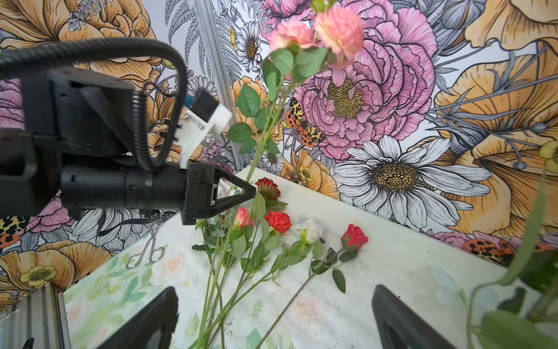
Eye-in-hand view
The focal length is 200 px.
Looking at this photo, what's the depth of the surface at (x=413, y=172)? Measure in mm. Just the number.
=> 477
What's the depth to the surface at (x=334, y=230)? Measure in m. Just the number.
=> 0.564
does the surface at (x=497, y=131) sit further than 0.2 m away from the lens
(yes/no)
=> Yes
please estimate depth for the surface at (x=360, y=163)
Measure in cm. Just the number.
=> 56.1
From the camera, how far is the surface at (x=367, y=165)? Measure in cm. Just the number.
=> 54.8
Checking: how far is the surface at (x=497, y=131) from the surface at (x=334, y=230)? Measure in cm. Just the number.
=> 37.8
